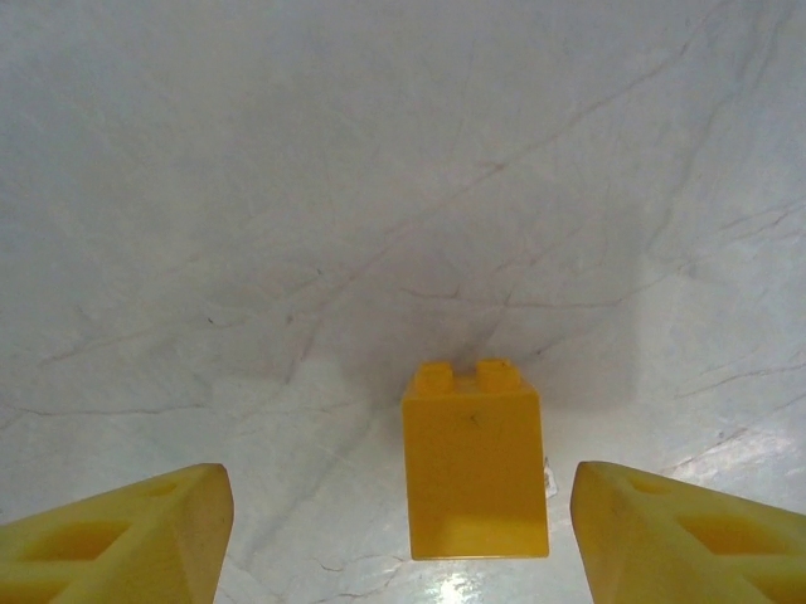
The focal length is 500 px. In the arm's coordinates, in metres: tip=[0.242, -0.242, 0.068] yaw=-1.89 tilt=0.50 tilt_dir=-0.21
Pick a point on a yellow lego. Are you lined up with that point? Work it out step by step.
Yellow lego: at (471, 427)
Spot straight below the gripper: (404, 459)
Gap right in the image ≈ 0.015 m
Gap up in the image ≈ 0.008 m
Image right, in the arm's axes = (cos(yaw), sin(yaw)) = (cos(-1.89), sin(-1.89)) = (-0.314, -0.949)
Image up, in the arm's axes = (-sin(yaw), cos(yaw)) = (0.949, -0.314)
Move = gap right × image right + gap up × image up = 0.015 × (-0.314, -0.949) + 0.008 × (0.949, -0.314) = (0.003, -0.017) m
Goal = tip + move = (0.242, -0.242) + (0.003, -0.017) = (0.245, -0.259) m
Length of the move = √(0.003² + (-0.017)²) = 0.017 m
Lined up (within 0.02 m)? 0.017 < 0.02, so yes
